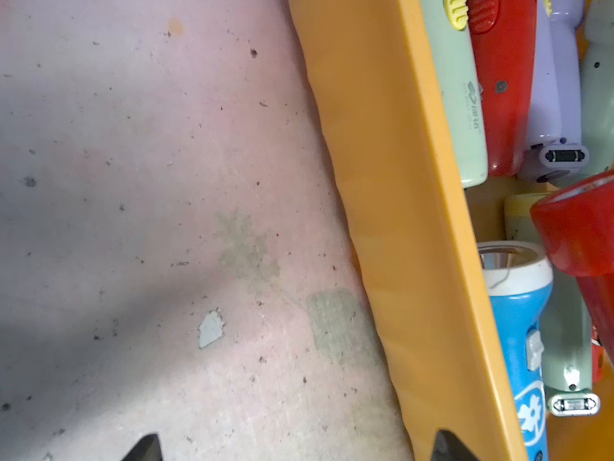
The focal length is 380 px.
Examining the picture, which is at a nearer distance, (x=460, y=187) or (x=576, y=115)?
(x=460, y=187)

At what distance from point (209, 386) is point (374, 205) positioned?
0.09 m

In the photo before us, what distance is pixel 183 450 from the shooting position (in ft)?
0.45

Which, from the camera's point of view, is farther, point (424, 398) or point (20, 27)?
point (424, 398)

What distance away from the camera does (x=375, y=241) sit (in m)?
0.16

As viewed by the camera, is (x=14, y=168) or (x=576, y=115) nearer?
(x=14, y=168)

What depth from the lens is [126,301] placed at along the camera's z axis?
5.01 inches

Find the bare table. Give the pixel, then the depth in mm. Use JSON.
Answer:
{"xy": [28, 208], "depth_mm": 113}

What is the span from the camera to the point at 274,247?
0.525 feet

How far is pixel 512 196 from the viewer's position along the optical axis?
0.24 metres

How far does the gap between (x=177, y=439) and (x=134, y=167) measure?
90 millimetres

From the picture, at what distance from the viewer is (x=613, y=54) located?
0.24 metres

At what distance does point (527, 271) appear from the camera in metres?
0.18

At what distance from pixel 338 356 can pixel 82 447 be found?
10.2 centimetres

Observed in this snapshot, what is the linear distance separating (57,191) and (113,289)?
0.03 metres

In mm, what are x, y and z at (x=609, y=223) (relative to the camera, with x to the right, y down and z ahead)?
(120, -3, 155)

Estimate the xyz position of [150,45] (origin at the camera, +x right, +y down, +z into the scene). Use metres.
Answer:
(-0.057, -0.062, 0.135)

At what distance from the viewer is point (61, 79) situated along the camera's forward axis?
4.68 inches
